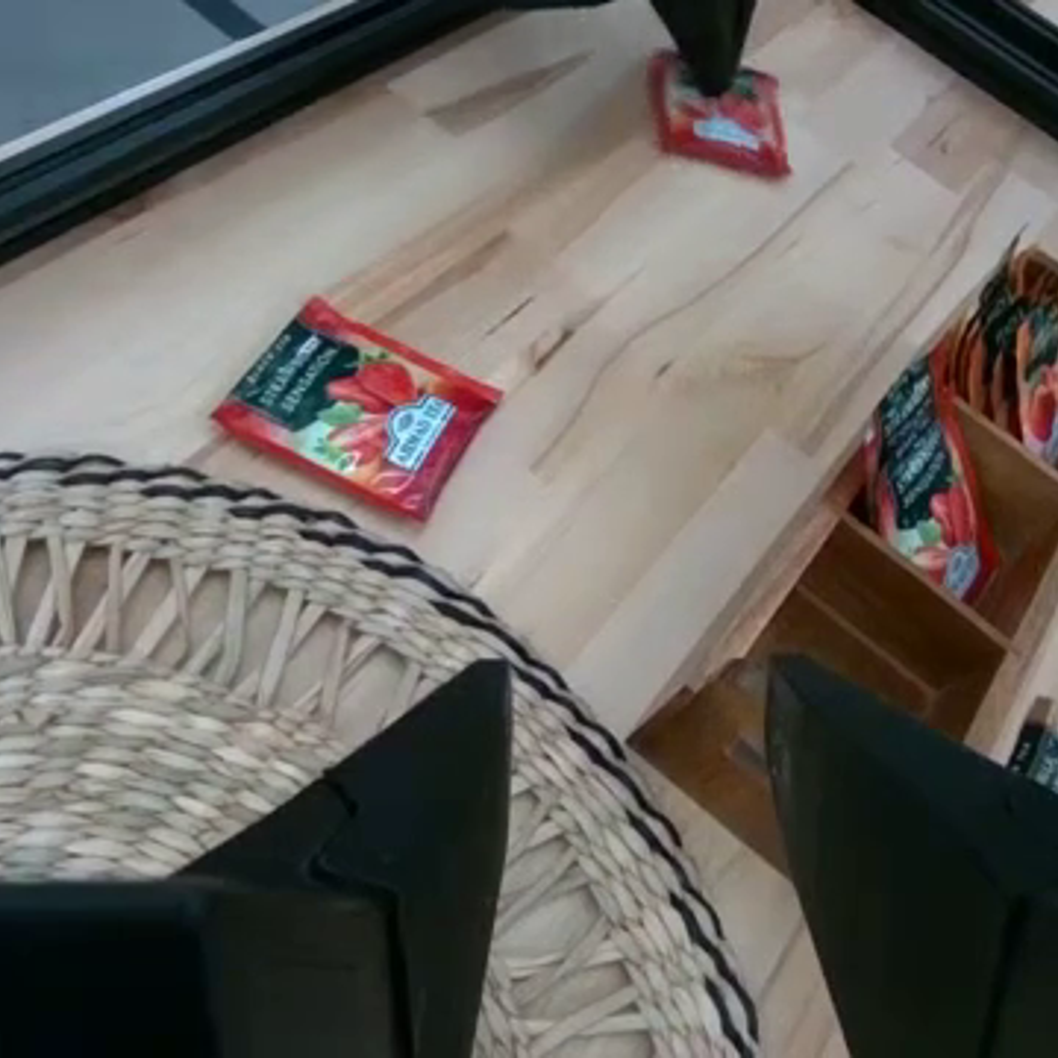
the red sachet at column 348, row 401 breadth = 73 mm.
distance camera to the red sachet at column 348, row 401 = 314 mm.
